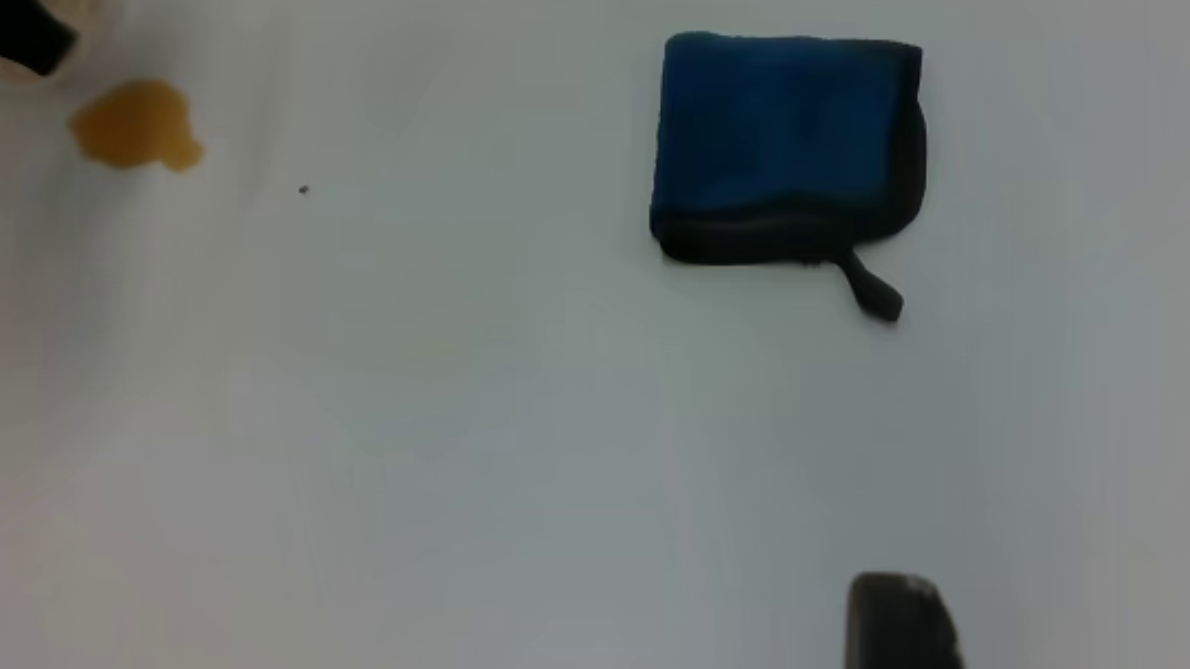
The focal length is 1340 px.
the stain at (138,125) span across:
55 mm
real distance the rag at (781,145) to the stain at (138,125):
291 mm
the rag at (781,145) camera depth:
567 mm
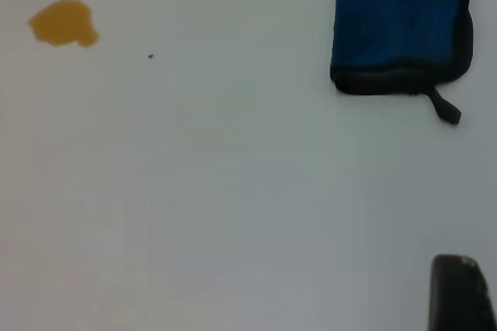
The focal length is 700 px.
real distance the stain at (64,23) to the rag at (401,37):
295 mm
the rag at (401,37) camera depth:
565 mm
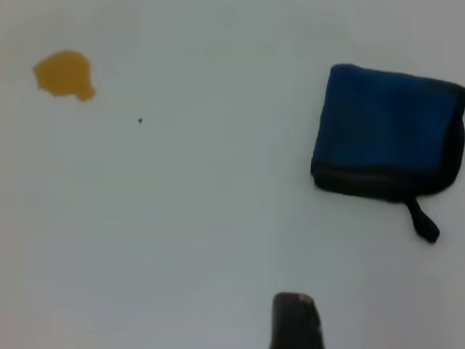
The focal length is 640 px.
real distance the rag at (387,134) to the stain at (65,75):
292 mm
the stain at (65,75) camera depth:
596 mm
